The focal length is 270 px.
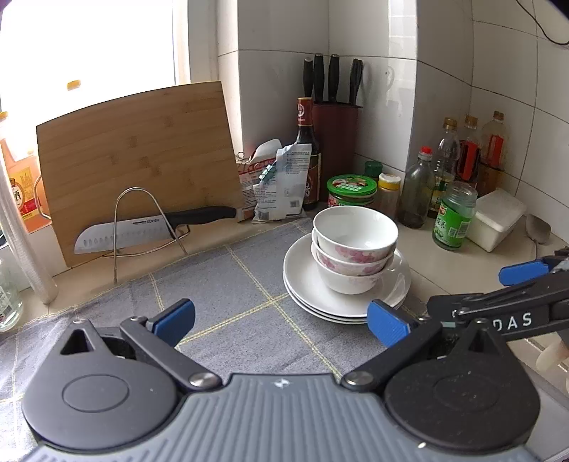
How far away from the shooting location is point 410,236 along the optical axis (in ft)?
1.639

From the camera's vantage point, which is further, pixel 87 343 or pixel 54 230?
pixel 54 230

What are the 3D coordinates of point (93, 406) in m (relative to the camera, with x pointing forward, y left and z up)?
(0.037, 0.041, -0.036)

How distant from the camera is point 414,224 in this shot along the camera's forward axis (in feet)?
1.707

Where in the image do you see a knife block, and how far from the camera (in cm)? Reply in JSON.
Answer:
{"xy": [334, 141], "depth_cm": 54.7}

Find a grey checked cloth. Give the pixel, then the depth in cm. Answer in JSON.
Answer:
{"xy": [227, 284], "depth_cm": 39.2}

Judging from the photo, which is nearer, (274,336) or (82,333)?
(82,333)

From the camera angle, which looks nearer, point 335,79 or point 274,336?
point 274,336

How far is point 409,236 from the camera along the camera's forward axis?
0.500 metres

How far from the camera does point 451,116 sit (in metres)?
0.506

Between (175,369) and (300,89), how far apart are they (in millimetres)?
628

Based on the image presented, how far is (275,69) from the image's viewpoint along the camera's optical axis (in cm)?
49.5

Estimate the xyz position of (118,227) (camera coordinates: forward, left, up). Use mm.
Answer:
(364, 260, 19)

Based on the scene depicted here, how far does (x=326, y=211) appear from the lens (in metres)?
0.357

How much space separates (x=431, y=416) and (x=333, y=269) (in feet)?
0.907

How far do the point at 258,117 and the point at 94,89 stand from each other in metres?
0.401

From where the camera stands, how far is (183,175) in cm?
42.1

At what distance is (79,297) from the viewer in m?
0.346

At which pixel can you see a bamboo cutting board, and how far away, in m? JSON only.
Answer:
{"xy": [139, 159], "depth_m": 0.374}

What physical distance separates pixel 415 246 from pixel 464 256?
11.1cm
